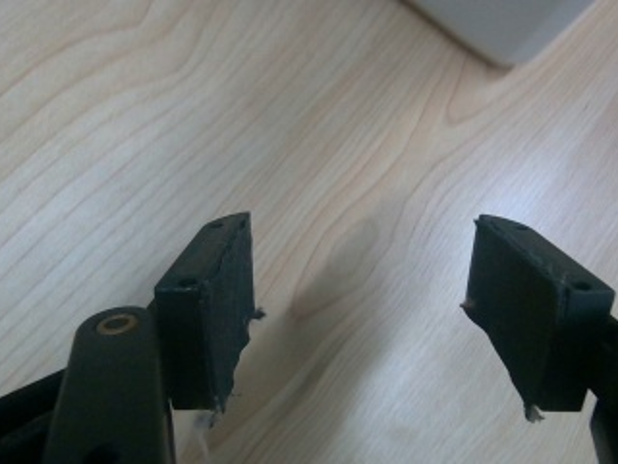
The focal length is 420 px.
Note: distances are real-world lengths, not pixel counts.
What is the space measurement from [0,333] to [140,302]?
4.4cm

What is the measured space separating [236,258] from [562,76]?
166 millimetres

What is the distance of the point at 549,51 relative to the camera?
177 mm

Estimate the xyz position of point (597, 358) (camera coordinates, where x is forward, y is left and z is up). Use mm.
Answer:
(71, -51, -22)

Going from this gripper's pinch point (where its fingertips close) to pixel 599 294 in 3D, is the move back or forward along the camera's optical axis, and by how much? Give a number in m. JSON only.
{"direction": "back", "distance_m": 0.045}

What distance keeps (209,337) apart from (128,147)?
0.345 feet

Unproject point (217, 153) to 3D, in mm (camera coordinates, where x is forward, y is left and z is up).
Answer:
(156, 34, 29)

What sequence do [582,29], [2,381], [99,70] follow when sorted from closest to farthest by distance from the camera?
[2,381]
[99,70]
[582,29]

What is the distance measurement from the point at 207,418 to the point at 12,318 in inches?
2.82

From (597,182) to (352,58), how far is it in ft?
0.368

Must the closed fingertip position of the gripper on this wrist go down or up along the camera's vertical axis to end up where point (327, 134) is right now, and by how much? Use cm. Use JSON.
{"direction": "up", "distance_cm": 4.5}

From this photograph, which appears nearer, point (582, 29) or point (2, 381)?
point (2, 381)

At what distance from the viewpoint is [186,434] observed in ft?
0.441

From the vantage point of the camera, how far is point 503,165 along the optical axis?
6.45 inches

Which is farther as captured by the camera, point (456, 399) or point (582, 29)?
point (582, 29)

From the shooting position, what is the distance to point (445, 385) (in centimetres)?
14.5

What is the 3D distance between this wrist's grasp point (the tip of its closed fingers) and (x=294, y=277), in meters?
0.042

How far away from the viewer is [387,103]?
0.544 ft

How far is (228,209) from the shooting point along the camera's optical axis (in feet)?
0.500

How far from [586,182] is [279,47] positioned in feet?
0.445

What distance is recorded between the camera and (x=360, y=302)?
0.487 feet

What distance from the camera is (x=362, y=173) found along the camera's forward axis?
0.159 metres

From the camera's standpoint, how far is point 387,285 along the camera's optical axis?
150 mm

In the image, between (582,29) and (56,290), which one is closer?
(56,290)

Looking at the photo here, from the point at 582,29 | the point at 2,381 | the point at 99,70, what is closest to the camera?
the point at 2,381

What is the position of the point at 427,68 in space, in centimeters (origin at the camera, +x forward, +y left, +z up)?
(17.1, -4.9, 6.7)

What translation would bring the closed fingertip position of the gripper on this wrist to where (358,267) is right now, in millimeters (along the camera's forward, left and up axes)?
(38, -4, -5)
